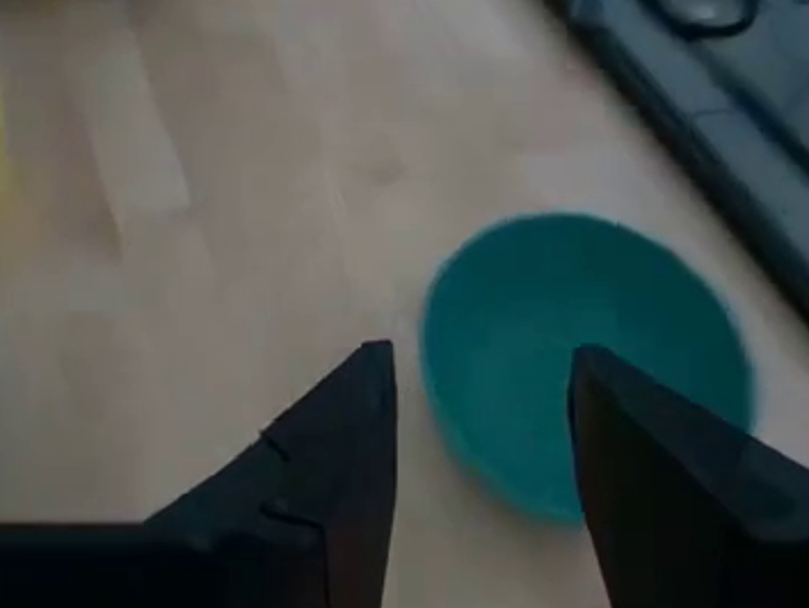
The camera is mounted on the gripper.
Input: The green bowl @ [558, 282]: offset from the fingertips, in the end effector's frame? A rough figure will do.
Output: Move the gripper 7 centimeters right, 10 centimeters down and 26 centimeters forward.
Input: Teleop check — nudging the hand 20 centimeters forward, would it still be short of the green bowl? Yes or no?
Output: yes
